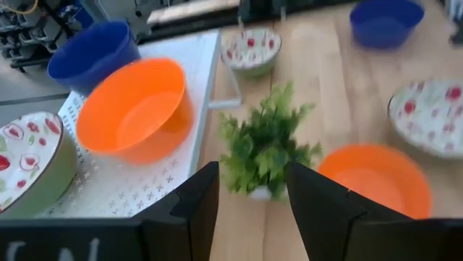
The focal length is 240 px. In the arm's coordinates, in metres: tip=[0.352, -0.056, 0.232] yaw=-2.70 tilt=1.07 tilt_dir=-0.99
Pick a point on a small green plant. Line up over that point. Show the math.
Small green plant: pixel (267, 148)
Spot straight below the gripper: below the picture
Error right in the picture ≈ 0.000 m
Error up in the picture ≈ 0.080 m
Picture right, in the arm's axes = (cos(yaw), sin(yaw)) = (cos(-2.70), sin(-2.70)) = (-0.904, -0.427)
Picture up, in the arm's axes = (-sin(yaw), cos(yaw)) = (0.427, -0.904)
Move = error right · picture right + error up · picture up = 0.000 · (-0.904, -0.427) + 0.080 · (0.427, -0.904) = (0.034, -0.072) m
Goal = tip + move = (0.352, -0.056) + (0.034, -0.072) = (0.386, -0.128) m
Distance to move = √(0.034² + (-0.072)²) = 0.080 m
Lined up before the move (within 0.02 m)? 0.080 ≥ 0.02, so no
